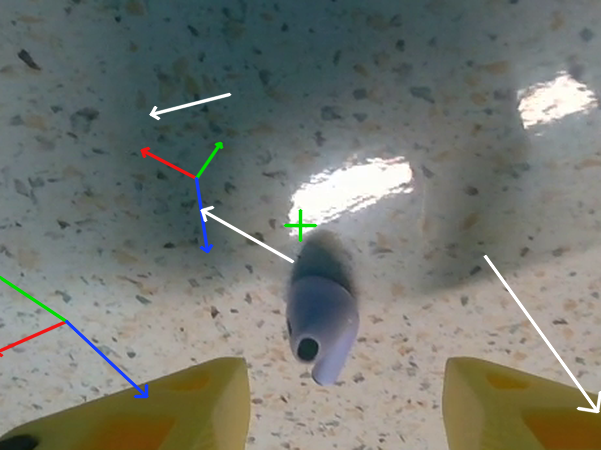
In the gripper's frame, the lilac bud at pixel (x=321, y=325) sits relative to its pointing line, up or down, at 0.7 cm up.
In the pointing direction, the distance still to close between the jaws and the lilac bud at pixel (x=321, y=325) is 0.7 cm.
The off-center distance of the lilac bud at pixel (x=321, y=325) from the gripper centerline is 0.5 cm left.
